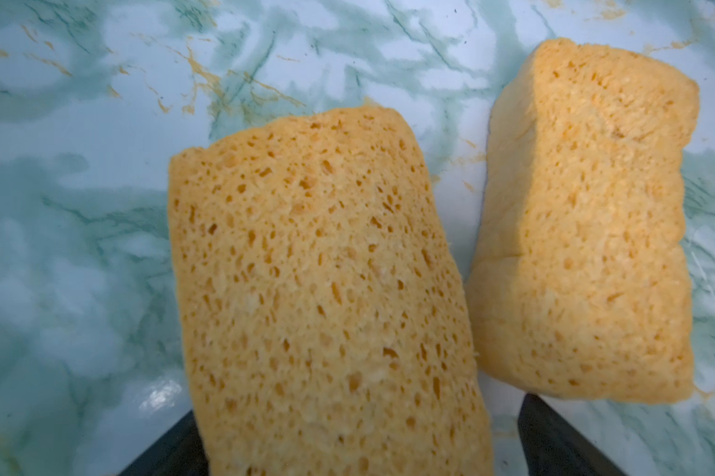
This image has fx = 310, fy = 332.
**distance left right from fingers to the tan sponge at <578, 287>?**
5.9 cm right

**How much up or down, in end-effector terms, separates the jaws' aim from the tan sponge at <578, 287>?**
3.5 cm up

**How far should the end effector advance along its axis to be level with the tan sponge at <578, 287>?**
1.0 cm

